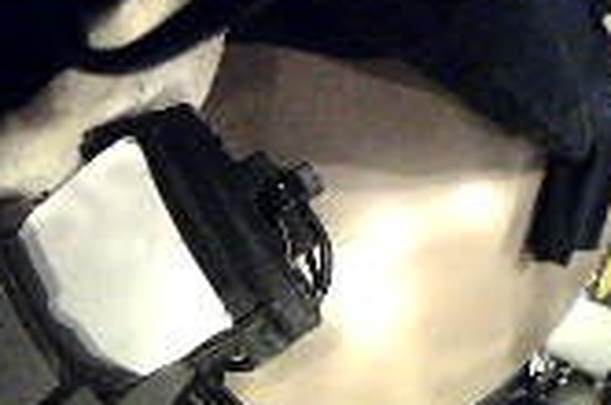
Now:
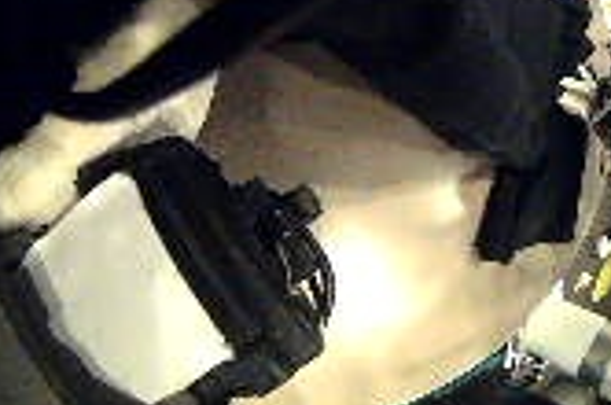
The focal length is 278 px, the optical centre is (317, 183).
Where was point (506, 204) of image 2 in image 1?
[559, 199]
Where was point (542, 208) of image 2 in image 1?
[590, 203]
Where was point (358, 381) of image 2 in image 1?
[391, 404]
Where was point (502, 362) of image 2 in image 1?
[529, 368]
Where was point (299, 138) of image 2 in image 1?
[328, 106]
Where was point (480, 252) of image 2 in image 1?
[534, 252]
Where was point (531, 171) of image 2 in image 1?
[583, 162]
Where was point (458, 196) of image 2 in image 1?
[505, 184]
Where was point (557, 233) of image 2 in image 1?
[596, 226]
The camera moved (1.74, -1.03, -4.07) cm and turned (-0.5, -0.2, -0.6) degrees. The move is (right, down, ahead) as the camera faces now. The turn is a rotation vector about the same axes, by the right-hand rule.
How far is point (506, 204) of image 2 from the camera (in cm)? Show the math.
In image 1: (559, 199)
Lens distortion: too large to triangulate
Estimated depth ≈ 21.1 cm
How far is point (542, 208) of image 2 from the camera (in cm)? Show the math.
In image 1: (590, 203)
Lens distortion: too large to triangulate
Estimated depth ≈ 21.8 cm
